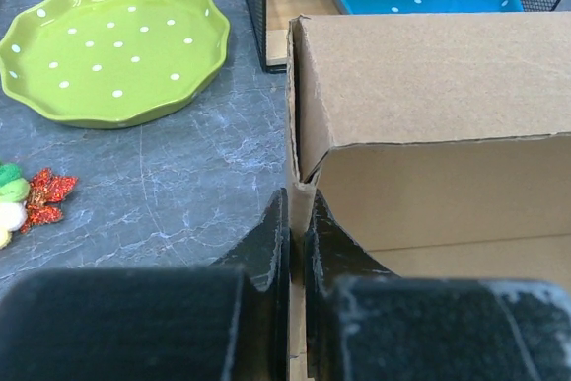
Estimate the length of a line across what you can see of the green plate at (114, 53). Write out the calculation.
Actual size ≈ 18.8 cm
Opposite edges: (1, 78), (229, 28)
Apparent size = √((229 − 1)² + (78 − 28)²) = 233 px
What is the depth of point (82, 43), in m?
0.355
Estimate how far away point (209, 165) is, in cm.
29.8
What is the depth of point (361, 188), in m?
0.199
